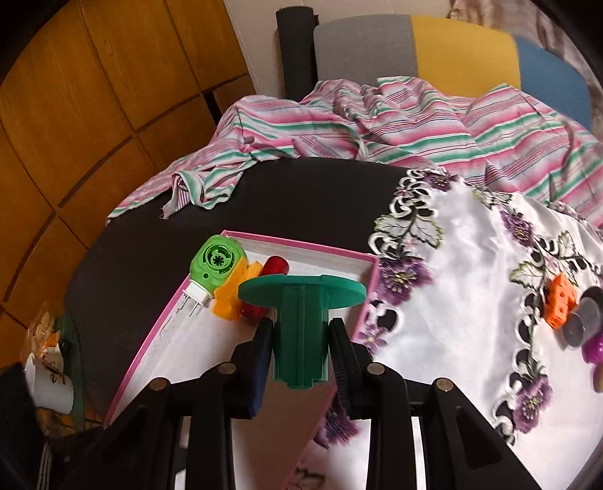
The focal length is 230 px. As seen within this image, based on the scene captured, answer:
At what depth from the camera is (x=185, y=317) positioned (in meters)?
0.239

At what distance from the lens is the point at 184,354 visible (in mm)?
209

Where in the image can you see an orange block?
(562, 302)

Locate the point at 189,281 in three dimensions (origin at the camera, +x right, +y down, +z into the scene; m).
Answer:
(-0.125, 0.020, 0.242)

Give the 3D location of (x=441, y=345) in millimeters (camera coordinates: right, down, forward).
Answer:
(117, 67, 156)

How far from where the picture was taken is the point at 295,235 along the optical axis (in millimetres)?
276

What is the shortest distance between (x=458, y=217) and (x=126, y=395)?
0.436m

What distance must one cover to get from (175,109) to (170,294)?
0.862 meters

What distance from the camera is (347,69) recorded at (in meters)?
0.597

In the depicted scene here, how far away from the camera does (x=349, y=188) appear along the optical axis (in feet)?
1.006

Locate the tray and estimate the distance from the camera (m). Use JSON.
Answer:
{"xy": [302, 249], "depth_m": 0.228}

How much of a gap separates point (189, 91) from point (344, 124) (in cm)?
80.3

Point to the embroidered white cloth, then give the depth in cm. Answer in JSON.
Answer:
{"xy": [452, 302], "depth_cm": 17.4}

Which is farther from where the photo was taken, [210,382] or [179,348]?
[179,348]

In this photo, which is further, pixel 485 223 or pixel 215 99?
pixel 215 99

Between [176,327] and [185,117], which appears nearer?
[176,327]

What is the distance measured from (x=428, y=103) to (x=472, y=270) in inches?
18.65

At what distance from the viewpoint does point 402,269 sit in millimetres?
207

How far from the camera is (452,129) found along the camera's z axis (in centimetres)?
36.3

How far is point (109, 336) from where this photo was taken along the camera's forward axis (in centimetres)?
25.7
